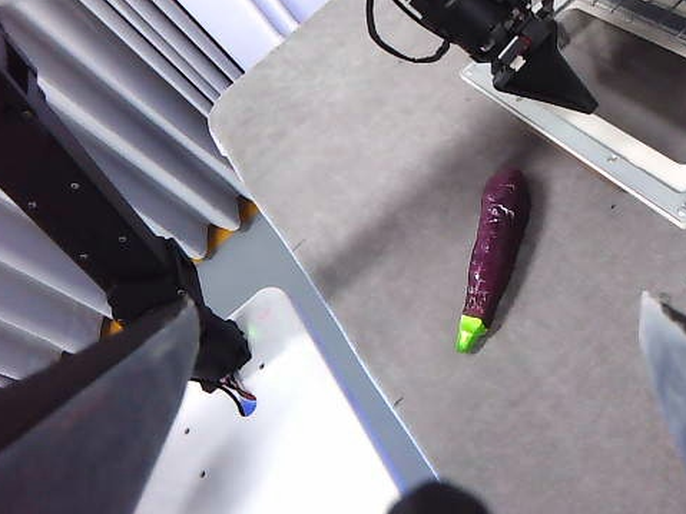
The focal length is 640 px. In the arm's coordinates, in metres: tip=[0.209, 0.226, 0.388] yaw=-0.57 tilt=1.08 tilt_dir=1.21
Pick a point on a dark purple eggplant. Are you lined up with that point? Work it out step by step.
Dark purple eggplant: pixel (496, 246)
Spot straight below the gripper: below the image
Gap right in the image ≈ -0.066 m
Gap up in the image ≈ 0.240 m
Image right, in the arm's axes = (cos(yaw), sin(yaw)) = (cos(-0.57), sin(-0.57)) = (0.842, -0.540)
Image up, in the arm's axes = (-sin(yaw), cos(yaw)) = (0.540, 0.842)
Move = gap right × image right + gap up × image up = -0.066 × (0.842, -0.540) + 0.240 × (0.540, 0.842) = (0.074, 0.238) m
New position = tip + move = (0.209, 0.226) + (0.074, 0.238) = (0.283, 0.464) m
Distance to move = √(0.074² + 0.238²) = 0.249 m
Lined up (within 0.02 m)? 0.249 ≥ 0.02, so no
